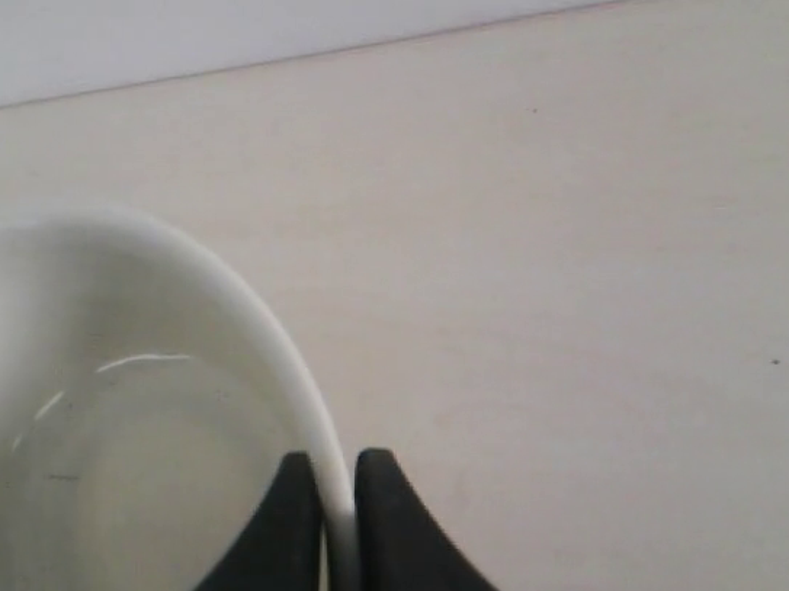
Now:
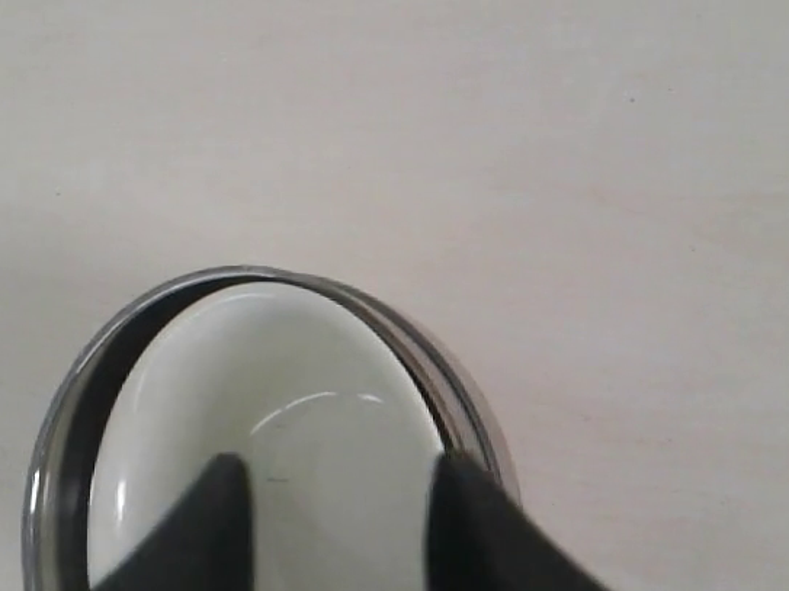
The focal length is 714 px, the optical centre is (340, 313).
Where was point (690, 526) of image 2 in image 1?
out of view
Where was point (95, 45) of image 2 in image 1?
out of view
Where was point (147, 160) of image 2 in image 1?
out of view
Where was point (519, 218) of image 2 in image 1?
out of view
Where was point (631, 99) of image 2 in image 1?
out of view
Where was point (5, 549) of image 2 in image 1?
out of view
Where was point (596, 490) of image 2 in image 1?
out of view
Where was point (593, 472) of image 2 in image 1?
out of view
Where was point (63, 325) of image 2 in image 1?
out of view
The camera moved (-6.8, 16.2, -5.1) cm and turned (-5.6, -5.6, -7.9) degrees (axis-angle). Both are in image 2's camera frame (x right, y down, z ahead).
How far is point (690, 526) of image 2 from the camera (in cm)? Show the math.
Match in image 1: out of view, so can't triangulate
Estimated depth ≈ 20.7 cm
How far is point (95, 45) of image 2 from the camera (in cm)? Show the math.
Match in image 1: out of view, so can't triangulate
Estimated depth ≈ 35.2 cm
